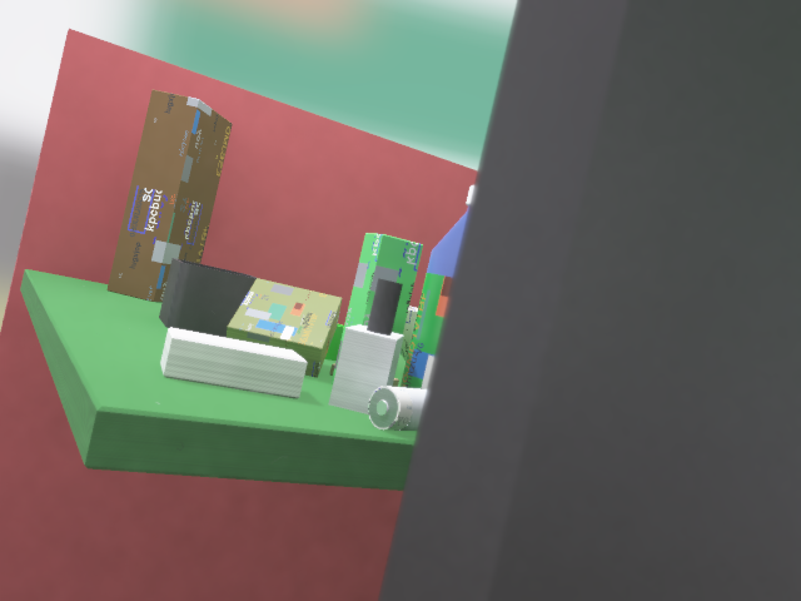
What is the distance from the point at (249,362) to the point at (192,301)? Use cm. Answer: 25
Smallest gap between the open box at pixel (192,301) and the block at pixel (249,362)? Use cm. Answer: 21
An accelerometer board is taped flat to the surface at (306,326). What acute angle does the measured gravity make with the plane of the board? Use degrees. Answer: 59
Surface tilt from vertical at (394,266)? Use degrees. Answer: 0
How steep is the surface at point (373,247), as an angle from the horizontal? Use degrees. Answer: 89
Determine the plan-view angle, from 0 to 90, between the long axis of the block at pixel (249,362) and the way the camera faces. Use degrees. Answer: 69
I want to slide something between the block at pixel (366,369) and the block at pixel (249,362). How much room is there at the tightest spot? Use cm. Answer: 2
